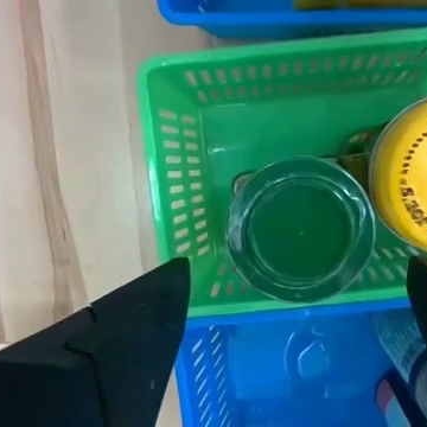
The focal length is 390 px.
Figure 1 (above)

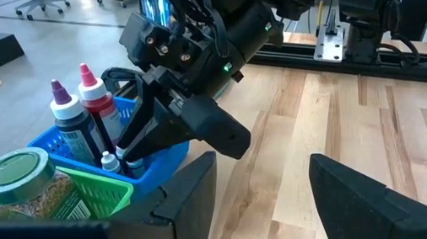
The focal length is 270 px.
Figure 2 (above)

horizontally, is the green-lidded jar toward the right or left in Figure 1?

right

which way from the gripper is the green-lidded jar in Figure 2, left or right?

left

